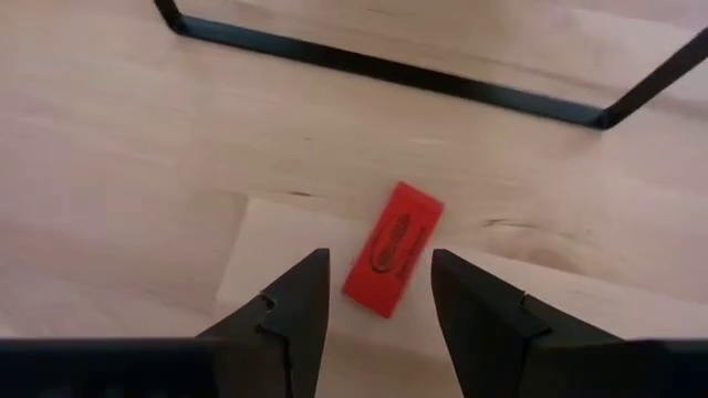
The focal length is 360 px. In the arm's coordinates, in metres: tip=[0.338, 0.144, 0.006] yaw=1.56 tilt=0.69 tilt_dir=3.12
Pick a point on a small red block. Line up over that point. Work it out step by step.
Small red block: at (379, 275)
Spot straight below the gripper: (379, 270)
Offset right in the image: about 0.000 m
Offset up in the image: about -0.002 m
Image right, in the arm's axes = (cos(yaw), sin(yaw)) = (cos(1.56), sin(1.56)) = (0.011, 1.000)
Image up, in the arm's axes = (-sin(yaw), cos(yaw)) = (-1.000, 0.011)
Move = offset right * image right + offset up * image up = 0.000 * (0.011, 1.000) + (-0.002) * (-1.000, 0.011) = (0.002, 0.000) m
New position = tip + move = (0.338, 0.144) + (0.002, 0.000) = (0.340, 0.144) m
Length of the move = sqrt(0.002^2 + 0.000^2) = 0.002 m
Lined up before moving (within 0.02 m)? 0.002 < 0.02, so yes
